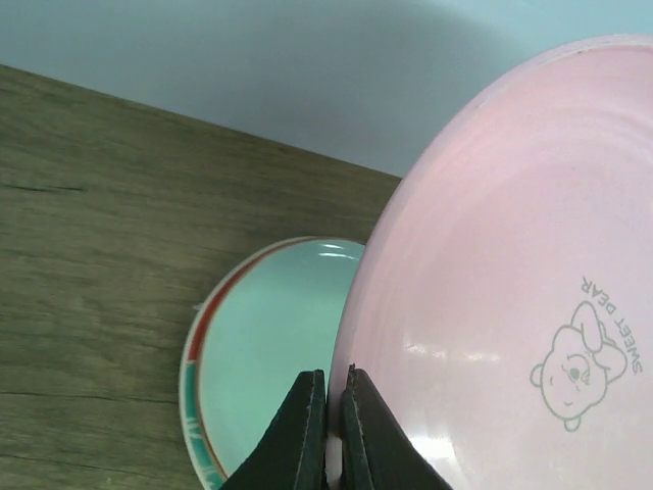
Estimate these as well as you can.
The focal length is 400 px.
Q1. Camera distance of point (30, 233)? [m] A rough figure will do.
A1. 0.27m

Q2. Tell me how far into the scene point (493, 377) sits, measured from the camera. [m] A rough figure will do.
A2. 0.12m

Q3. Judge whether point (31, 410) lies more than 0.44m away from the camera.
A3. Nope

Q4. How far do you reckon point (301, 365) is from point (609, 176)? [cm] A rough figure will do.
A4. 21cm

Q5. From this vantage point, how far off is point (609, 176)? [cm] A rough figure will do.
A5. 13cm

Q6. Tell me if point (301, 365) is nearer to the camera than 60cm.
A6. Yep

